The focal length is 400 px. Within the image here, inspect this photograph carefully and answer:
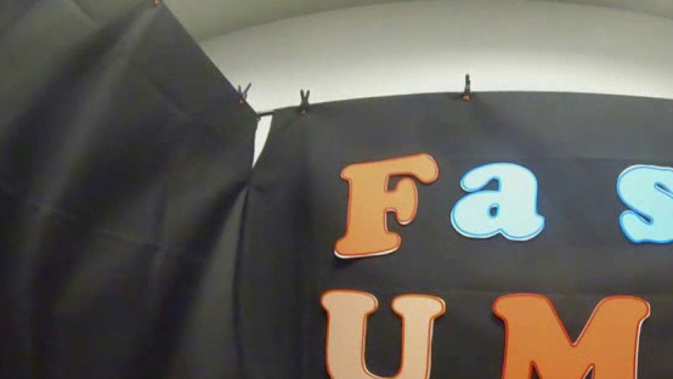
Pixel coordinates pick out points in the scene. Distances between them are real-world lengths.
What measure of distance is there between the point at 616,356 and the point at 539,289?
21.2 cm

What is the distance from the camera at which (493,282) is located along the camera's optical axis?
680 millimetres

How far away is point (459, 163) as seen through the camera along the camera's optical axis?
86.0cm

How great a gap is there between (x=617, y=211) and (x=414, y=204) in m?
0.446

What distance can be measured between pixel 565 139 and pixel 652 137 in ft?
0.728

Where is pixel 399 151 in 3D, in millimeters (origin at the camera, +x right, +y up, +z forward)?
(152, 109, 955)

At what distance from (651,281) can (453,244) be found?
41.7cm

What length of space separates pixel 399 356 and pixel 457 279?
219 mm

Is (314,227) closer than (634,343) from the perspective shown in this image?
No

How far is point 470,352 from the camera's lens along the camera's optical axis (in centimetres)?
63.2

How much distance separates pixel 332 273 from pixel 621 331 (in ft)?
2.082

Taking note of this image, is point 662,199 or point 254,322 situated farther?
point 254,322

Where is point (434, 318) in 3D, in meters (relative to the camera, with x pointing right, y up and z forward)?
(0.185, -0.290, 0.701)

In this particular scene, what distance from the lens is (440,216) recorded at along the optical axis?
0.811m

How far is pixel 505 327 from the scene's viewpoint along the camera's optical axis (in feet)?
2.032

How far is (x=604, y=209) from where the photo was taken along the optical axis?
0.642 metres

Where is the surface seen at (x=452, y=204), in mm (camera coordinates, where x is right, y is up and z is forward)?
(252, -36, 812)

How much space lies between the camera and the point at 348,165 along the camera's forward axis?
99.8 cm

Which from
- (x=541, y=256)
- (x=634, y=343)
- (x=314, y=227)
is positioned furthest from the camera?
(x=314, y=227)

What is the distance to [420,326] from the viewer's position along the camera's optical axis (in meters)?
0.707

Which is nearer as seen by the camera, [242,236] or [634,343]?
[634,343]

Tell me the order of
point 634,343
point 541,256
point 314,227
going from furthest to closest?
point 314,227, point 541,256, point 634,343

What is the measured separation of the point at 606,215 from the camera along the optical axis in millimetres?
632
